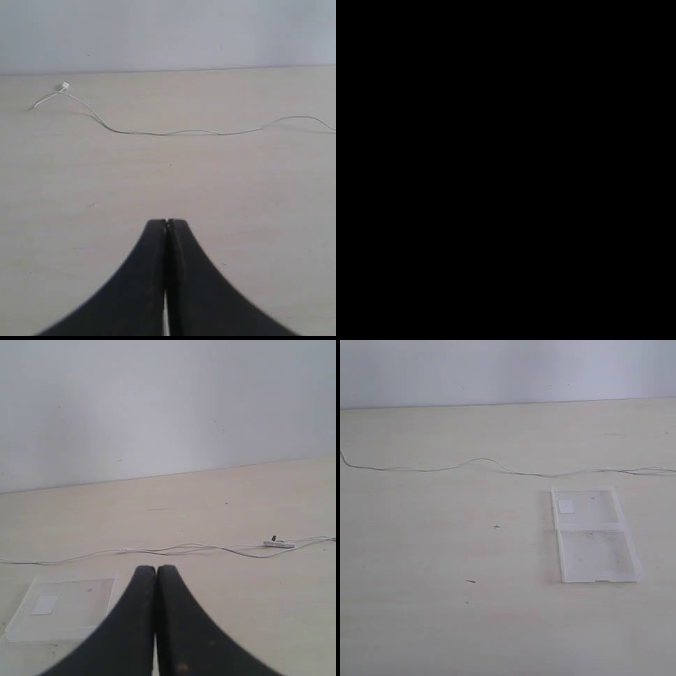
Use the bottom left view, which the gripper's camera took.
Between point column 85, row 650 and the case at column 63, row 608, which is nearer the lens?

Point column 85, row 650.

What's the distance from my viewpoint to point column 253, row 558? A rough figure will do.

45 cm.

Distance from camera: which is greater, point column 130, row 389 or point column 87, row 476?

Point column 87, row 476.

Now determine: point column 189, row 630 or point column 283, row 580, which is farther from the camera?

Point column 283, row 580.

Point column 53, row 600 closer than 56 cm to the lens?

Yes.

